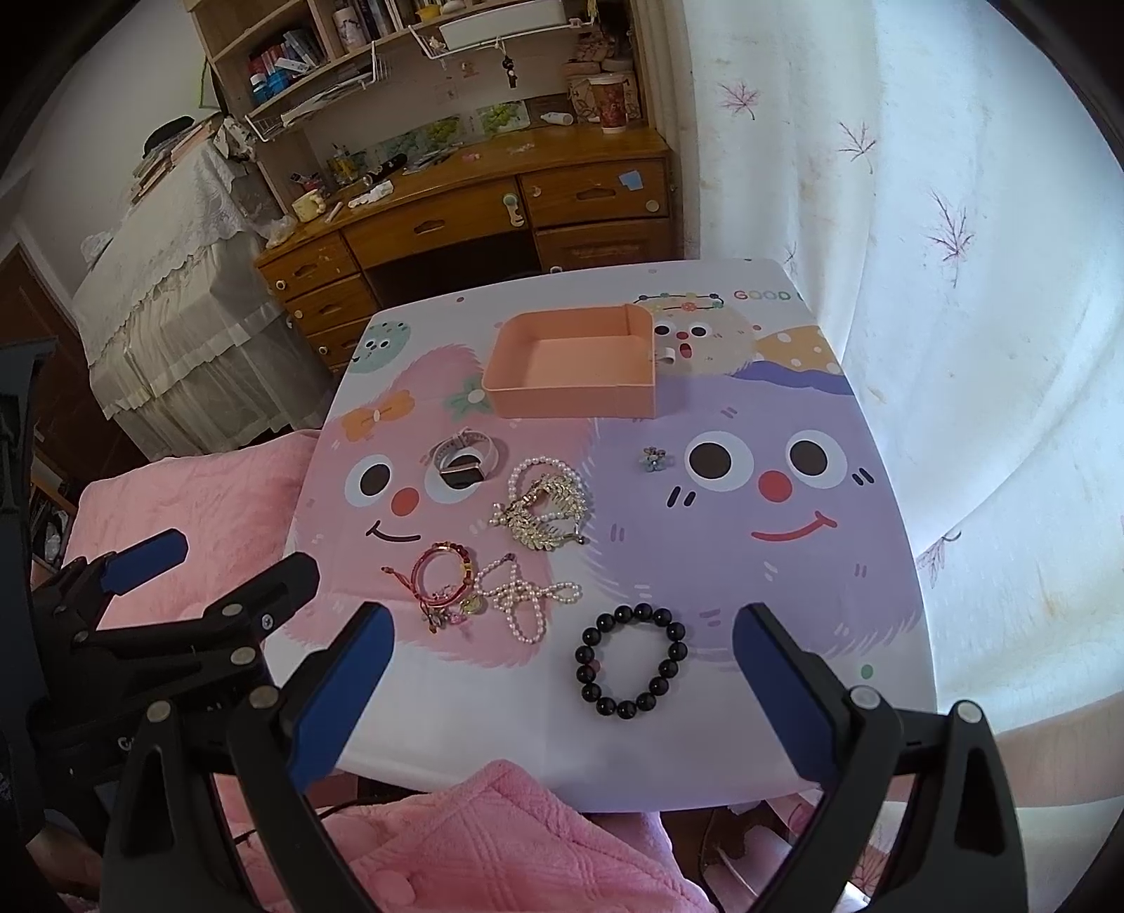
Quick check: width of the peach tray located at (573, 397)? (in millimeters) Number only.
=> 183
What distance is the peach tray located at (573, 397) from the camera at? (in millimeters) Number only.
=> 418
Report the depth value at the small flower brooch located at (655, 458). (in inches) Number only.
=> 15.4
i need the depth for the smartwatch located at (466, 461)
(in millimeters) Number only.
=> 445
